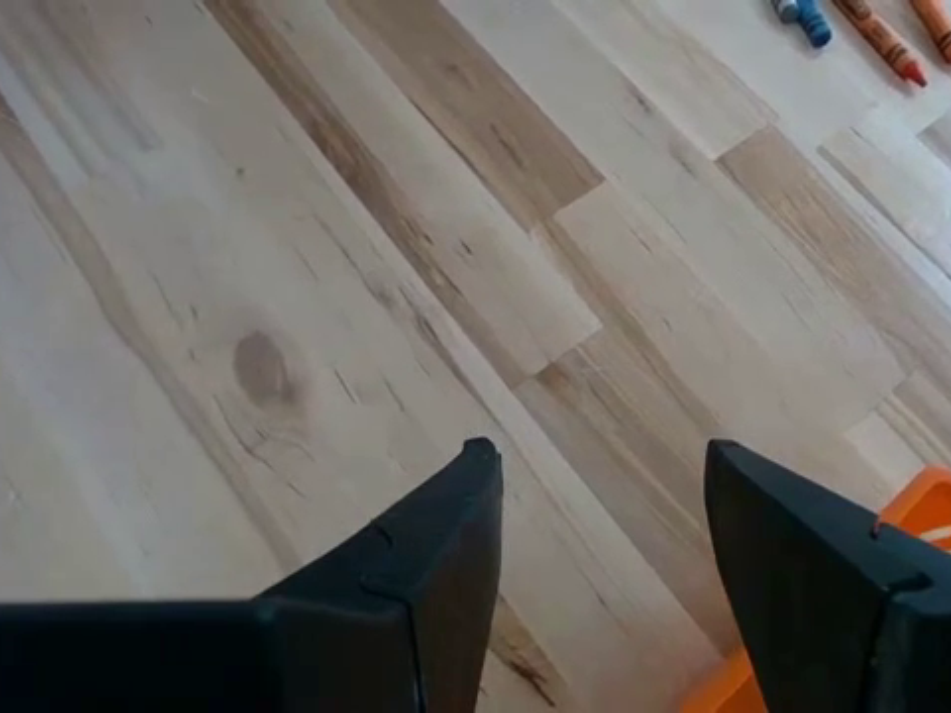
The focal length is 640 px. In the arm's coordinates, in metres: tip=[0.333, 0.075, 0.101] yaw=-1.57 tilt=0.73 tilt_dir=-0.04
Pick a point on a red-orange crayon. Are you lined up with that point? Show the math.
Red-orange crayon: at (882, 38)
Spot straight below the gripper: (571, 534)
Gap right in the picture: about 0.150 m
Gap up in the picture: about 0.234 m
Picture right, in the arm's axes = (cos(yaw), sin(yaw)) = (cos(-1.57), sin(-1.57)) = (0.001, -1.000)
Picture up, in the arm's axes = (-sin(yaw), cos(yaw)) = (1.000, 0.001)
Move = gap right * picture right + gap up * picture up = 0.150 * (0.001, -1.000) + 0.234 * (1.000, 0.001) = (0.234, -0.150) m
Target = tip + move = (0.333, 0.075) + (0.234, -0.150) = (0.567, -0.075) m
Length of the move = sqrt(0.234^2 + (-0.150)^2) = 0.278 m
Lined up (within 0.02 m)? 0.278 >= 0.02, so no
